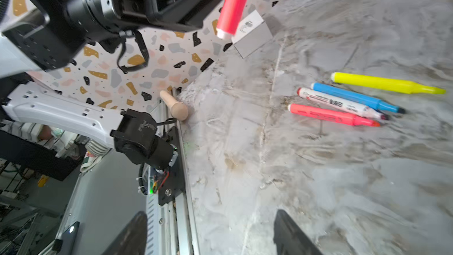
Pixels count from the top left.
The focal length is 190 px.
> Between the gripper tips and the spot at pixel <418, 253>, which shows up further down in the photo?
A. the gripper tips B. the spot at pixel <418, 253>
B.
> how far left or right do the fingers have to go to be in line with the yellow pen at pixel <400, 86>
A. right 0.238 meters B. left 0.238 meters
A.
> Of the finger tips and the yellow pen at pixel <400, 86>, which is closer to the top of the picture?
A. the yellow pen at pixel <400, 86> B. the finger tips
A.
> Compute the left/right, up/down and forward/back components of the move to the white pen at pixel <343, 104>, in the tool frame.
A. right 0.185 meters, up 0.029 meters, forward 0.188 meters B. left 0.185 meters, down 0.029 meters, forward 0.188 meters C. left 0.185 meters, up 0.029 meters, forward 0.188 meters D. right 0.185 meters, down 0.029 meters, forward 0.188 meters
D.
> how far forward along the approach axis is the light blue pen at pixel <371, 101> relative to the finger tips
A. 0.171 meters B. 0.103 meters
A.
